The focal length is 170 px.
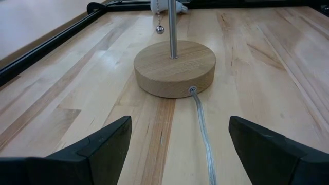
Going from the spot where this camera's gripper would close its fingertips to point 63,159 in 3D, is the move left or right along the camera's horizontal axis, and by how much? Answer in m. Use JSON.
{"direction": "left", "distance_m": 0.045}

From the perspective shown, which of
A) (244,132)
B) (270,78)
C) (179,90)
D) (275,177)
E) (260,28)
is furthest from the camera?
(260,28)

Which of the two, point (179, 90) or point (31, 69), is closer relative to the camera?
point (179, 90)

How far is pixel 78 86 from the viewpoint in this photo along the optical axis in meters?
0.30

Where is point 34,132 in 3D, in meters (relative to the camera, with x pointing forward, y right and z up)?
(0.228, -0.182, -0.053)

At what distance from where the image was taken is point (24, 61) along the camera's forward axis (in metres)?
0.36

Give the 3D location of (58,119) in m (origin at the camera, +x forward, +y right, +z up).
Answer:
(0.243, -0.158, -0.038)

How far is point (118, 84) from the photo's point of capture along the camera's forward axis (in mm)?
294

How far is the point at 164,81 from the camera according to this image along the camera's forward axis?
23.9cm

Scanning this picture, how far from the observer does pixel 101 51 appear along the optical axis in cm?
39.8

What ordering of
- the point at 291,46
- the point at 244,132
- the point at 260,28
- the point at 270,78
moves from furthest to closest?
the point at 260,28
the point at 291,46
the point at 270,78
the point at 244,132

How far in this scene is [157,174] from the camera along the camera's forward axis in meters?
0.17

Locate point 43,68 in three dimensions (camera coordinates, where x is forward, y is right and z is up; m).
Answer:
(0.358, -0.266, 0.055)

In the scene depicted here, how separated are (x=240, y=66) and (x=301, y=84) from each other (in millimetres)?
98

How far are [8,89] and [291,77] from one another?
0.51 metres

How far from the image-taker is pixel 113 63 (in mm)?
351

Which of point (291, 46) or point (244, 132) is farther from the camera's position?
point (291, 46)

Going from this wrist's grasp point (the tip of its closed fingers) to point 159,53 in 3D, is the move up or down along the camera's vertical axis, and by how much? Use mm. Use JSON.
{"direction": "up", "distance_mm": 91}

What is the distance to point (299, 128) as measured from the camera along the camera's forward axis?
0.20 m

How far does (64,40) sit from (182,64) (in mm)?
387

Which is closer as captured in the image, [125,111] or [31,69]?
[125,111]

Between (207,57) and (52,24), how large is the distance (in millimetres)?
582

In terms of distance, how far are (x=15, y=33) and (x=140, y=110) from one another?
1.872 ft

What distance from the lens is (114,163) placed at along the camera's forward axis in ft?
0.26

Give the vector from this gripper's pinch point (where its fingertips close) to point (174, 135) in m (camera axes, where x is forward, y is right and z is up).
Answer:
(0.100, 0.001, -0.033)

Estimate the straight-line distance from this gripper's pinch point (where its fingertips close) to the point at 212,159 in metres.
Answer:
0.10

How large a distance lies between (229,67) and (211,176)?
210mm
